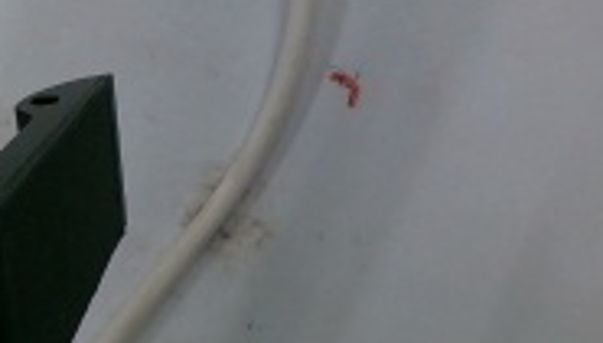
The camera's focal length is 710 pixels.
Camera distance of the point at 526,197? Depth: 0.206 meters.
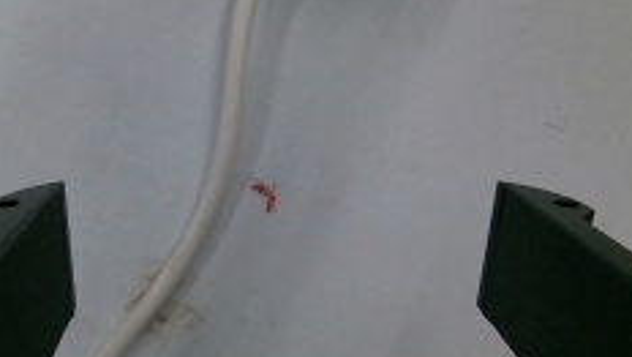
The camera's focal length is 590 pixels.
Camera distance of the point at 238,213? Depth: 0.203 meters.
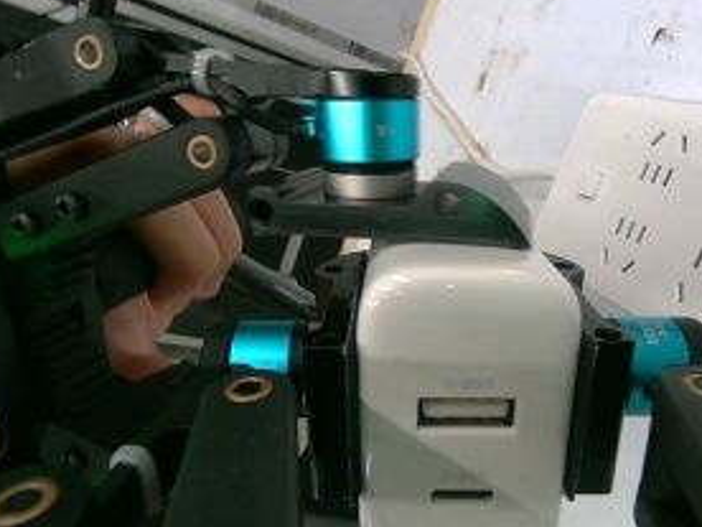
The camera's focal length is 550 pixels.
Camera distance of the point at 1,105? Depth: 0.073 meters.
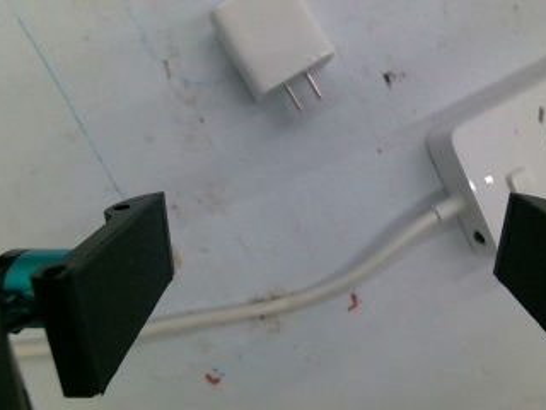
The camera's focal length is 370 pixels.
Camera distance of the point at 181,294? Depth: 0.221 meters.
